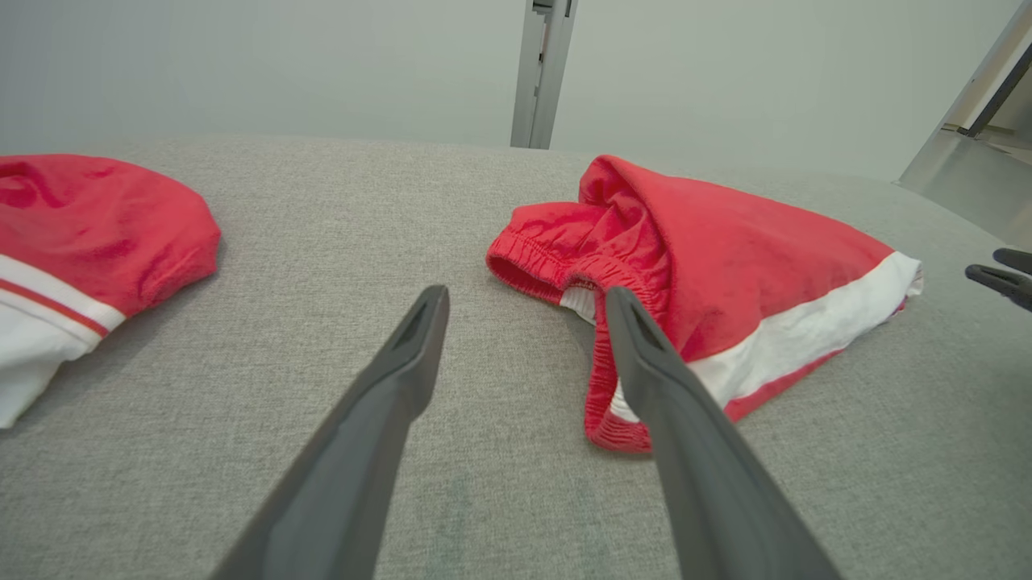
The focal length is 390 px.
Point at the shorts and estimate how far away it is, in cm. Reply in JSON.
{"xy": [726, 258], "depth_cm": 17.8}
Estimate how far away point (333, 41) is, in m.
0.558
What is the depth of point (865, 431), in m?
0.194
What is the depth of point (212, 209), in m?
0.255
